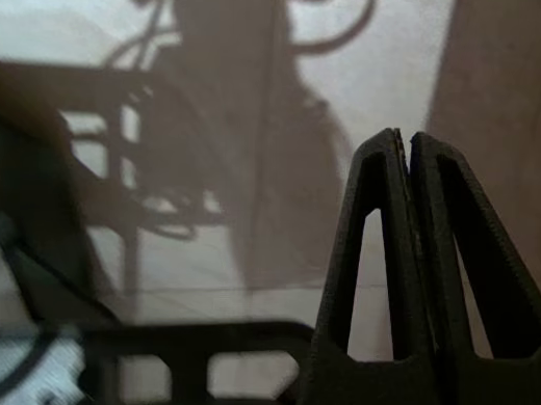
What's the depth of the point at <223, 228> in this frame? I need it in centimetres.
It's 76.6 centimetres away.
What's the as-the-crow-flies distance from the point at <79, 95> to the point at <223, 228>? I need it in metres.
Approximately 0.216 metres.
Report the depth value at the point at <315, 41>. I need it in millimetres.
The camera is 650 millimetres from the point at <315, 41>.
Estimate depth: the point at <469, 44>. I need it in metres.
Approximately 0.676 metres.
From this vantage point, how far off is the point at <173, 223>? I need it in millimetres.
Looks like 754 millimetres.
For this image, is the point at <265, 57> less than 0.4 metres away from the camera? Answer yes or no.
no
